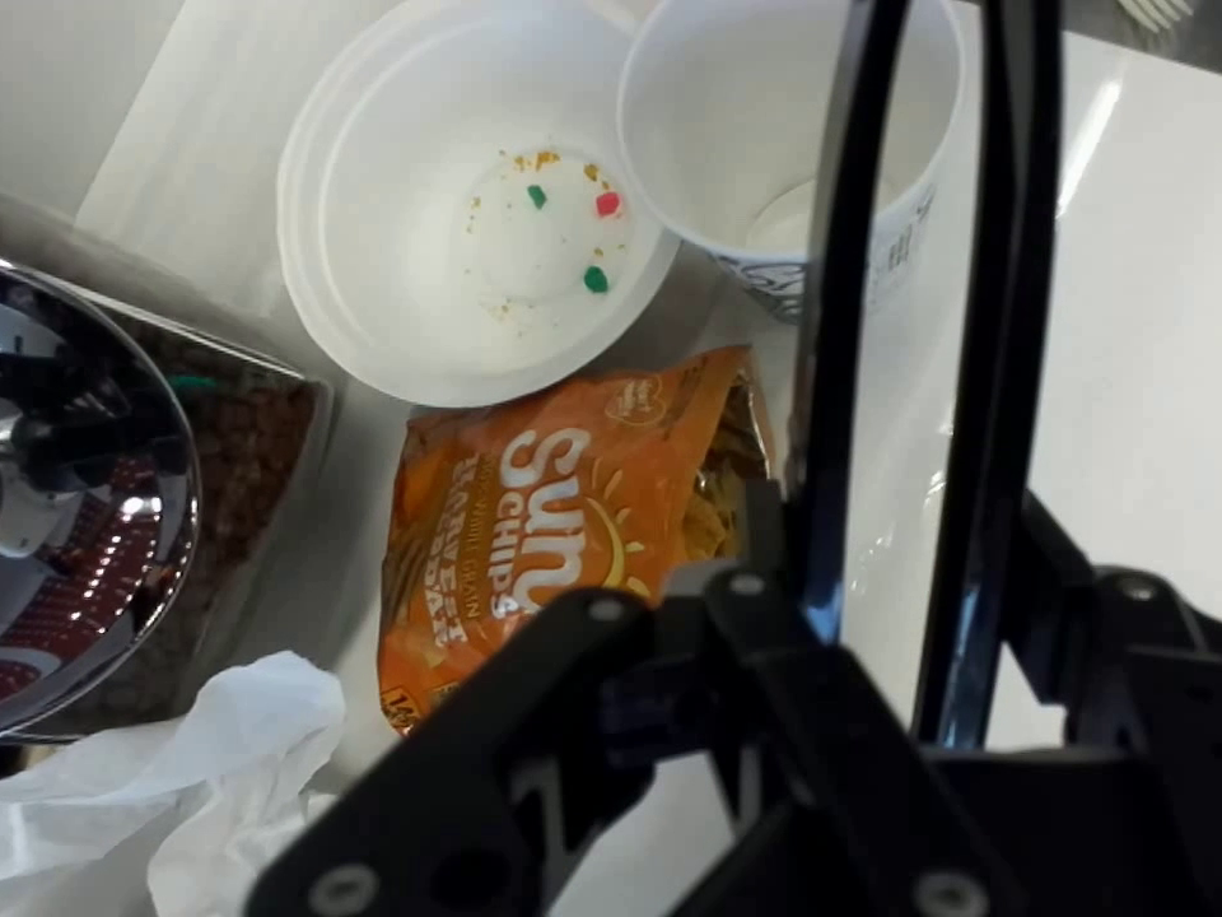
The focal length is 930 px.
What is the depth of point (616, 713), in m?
0.115
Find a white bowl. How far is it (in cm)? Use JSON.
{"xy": [376, 243], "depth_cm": 36.0}
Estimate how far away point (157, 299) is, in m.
0.278
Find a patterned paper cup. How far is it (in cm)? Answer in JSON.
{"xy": [705, 140], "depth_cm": 28.9}
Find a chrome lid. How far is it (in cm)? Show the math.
Pixel: (57, 536)
Edges: (45, 282), (45, 718)
Apparent size = 718 − 282 = 436 px
Physical size ≈ 11.6 cm
Depth = focal length × physical size ÷ apparent size = 930 × 11.6 ÷ 436 = 24.7 cm
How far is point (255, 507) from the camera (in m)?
0.304
